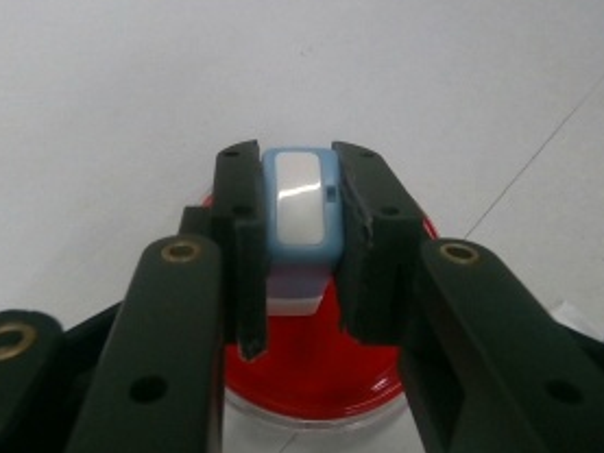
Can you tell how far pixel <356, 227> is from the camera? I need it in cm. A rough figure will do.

That's 9 centimeters.

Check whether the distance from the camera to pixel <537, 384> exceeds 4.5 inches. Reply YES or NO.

NO

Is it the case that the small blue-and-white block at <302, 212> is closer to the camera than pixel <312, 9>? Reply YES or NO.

YES

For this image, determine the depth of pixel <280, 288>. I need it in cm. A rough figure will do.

I'd say 11 centimeters.

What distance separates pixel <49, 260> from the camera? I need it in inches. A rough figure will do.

It's roughly 5 inches from the lens.

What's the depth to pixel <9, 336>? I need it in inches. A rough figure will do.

2 inches or so.

